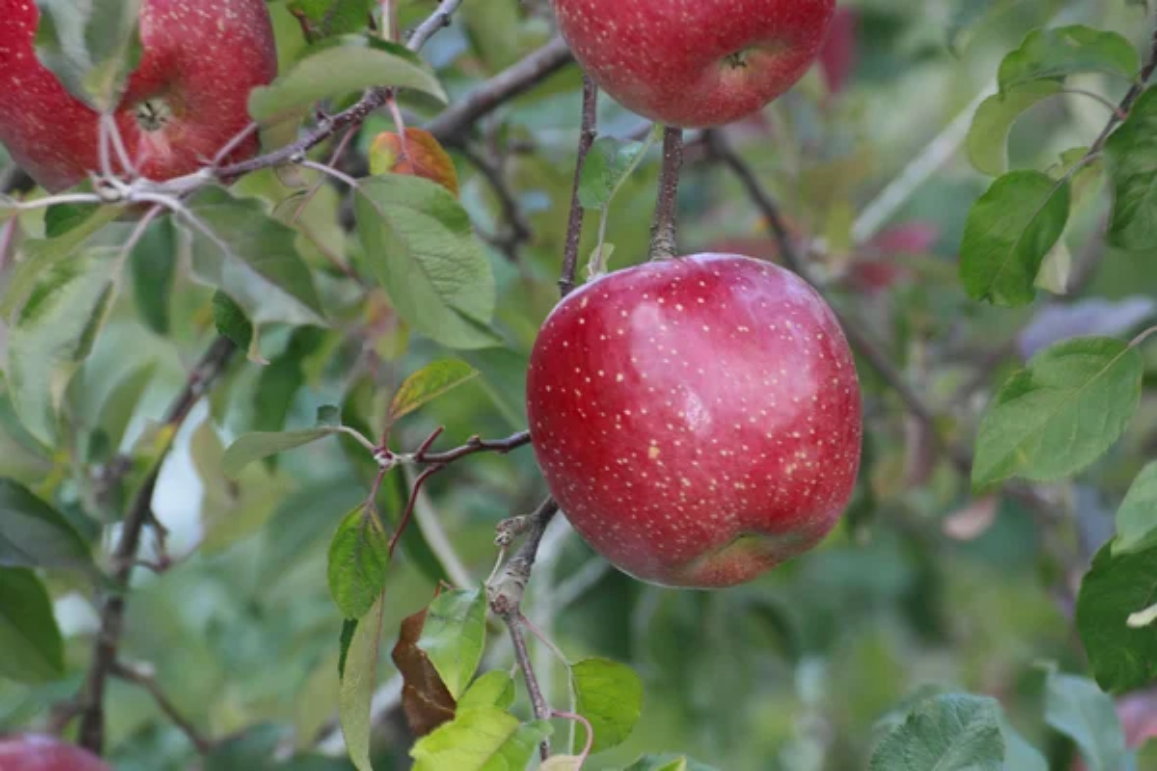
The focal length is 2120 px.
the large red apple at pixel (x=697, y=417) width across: 3.4 inches
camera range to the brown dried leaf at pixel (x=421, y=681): 22.4 inches
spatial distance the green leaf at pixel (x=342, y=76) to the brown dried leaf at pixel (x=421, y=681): 6.6 inches
